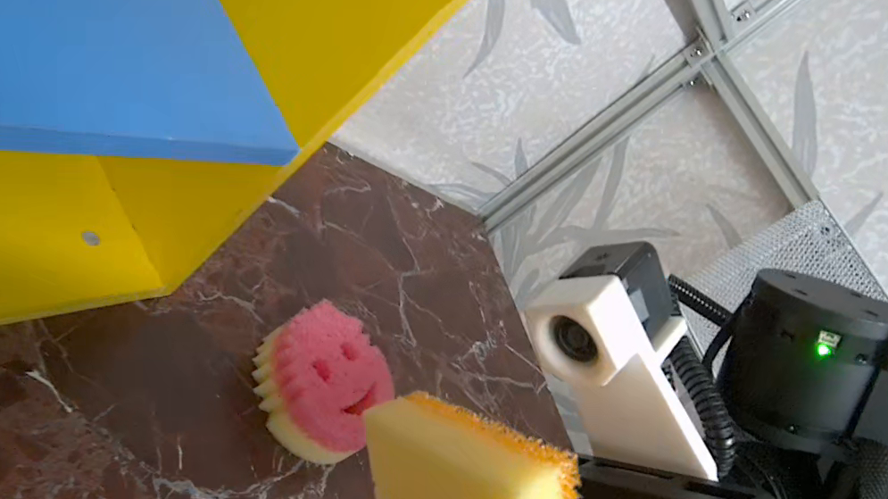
(1) To swap the places of the pink sponge at (323, 374) and the pale yellow sponge at (471, 486), which way in the image must the pale yellow sponge at (471, 486) move, left or right?
Solution: left
(2) Suppose the pale yellow sponge at (471, 486) slid a tiny bit right within the picture. Would its on-screen distance from the pink sponge at (323, 374) grow?
Solution: yes
